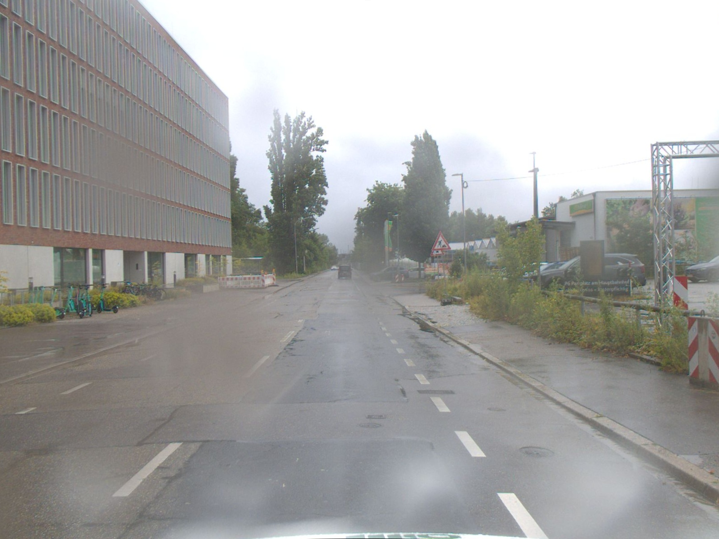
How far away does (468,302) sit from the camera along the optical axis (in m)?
30.2

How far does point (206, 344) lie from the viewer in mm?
17090

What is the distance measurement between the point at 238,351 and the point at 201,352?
949 mm

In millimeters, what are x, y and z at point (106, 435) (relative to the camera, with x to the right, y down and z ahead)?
(-2506, 1572, 7210)

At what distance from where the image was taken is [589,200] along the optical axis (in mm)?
75198

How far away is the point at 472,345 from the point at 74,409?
29.1ft

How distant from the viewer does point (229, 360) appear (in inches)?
543

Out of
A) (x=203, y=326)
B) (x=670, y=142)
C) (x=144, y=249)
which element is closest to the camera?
(x=670, y=142)

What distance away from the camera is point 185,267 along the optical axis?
225 ft

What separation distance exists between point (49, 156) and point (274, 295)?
33018mm

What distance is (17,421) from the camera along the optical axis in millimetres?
8534

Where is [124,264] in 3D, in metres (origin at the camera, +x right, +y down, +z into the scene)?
(-18.05, -0.36, 55.92)

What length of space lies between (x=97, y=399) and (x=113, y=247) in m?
41.8

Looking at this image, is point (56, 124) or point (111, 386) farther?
point (56, 124)

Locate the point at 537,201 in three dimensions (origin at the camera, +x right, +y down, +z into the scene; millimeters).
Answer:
(6066, -2204, 24619)

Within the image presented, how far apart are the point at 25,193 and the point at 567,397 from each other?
3468cm

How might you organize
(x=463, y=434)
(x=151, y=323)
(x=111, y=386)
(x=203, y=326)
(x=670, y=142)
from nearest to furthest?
(x=463, y=434) → (x=111, y=386) → (x=670, y=142) → (x=203, y=326) → (x=151, y=323)

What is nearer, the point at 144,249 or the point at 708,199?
the point at 144,249

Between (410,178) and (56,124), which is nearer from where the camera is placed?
(56,124)

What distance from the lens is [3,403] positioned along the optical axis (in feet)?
32.7

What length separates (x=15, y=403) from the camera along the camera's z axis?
393 inches

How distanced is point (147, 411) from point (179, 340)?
34.7 feet

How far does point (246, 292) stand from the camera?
6397 cm
